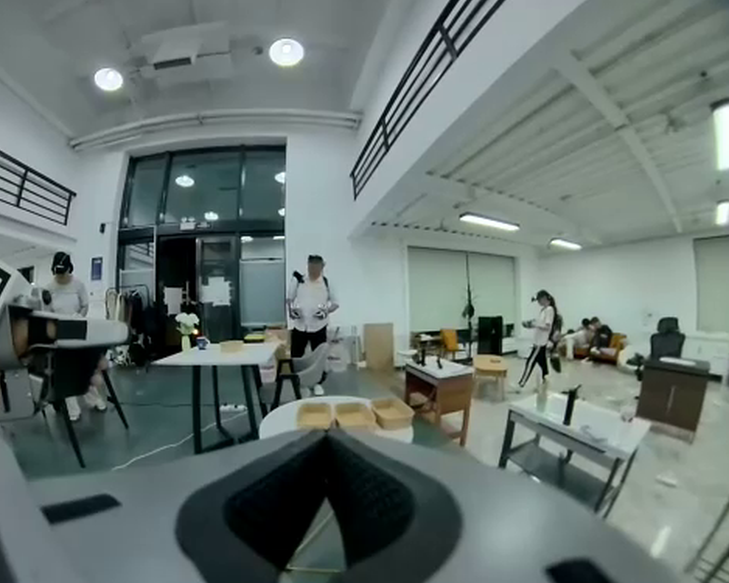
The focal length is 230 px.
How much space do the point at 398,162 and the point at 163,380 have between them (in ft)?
13.59

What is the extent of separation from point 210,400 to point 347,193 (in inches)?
161.87

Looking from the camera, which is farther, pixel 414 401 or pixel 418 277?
pixel 418 277

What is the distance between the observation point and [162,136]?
3.15 meters

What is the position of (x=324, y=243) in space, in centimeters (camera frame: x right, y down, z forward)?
(-71.8, -88.1, 417.4)

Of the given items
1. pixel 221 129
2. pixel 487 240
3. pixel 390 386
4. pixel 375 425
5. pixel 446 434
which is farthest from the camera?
pixel 487 240

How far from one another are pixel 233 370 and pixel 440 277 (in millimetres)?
4414

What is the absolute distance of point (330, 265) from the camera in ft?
13.71

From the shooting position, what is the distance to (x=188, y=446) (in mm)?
1241

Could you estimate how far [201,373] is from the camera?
2910 millimetres

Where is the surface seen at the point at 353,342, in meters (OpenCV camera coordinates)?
(-0.176, 0.874, 3.928)

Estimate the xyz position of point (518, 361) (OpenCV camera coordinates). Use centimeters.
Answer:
(347.1, 148.2, 472.6)

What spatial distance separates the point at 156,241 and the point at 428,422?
5165mm

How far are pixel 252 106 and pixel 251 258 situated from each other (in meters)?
2.90

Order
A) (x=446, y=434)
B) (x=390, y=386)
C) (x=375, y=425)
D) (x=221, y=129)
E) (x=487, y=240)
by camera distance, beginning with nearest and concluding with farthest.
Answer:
1. (x=375, y=425)
2. (x=446, y=434)
3. (x=390, y=386)
4. (x=221, y=129)
5. (x=487, y=240)

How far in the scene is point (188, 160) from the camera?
3739 millimetres

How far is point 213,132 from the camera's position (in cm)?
351.2

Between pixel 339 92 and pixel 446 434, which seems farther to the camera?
pixel 339 92

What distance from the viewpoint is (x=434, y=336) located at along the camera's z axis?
4.72 metres

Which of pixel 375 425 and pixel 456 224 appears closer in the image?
pixel 375 425

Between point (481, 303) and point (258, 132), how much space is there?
594.3cm

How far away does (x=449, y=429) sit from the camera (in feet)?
6.51

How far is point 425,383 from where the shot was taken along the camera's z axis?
7.483 feet
